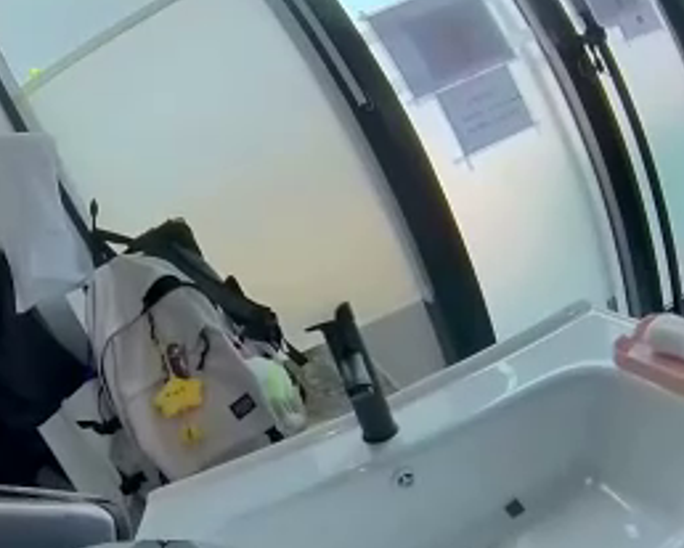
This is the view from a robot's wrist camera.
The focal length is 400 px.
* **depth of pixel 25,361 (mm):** 663
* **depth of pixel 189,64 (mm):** 1189
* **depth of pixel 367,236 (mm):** 1339
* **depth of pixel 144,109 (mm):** 1160
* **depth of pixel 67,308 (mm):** 788
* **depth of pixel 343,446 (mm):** 494
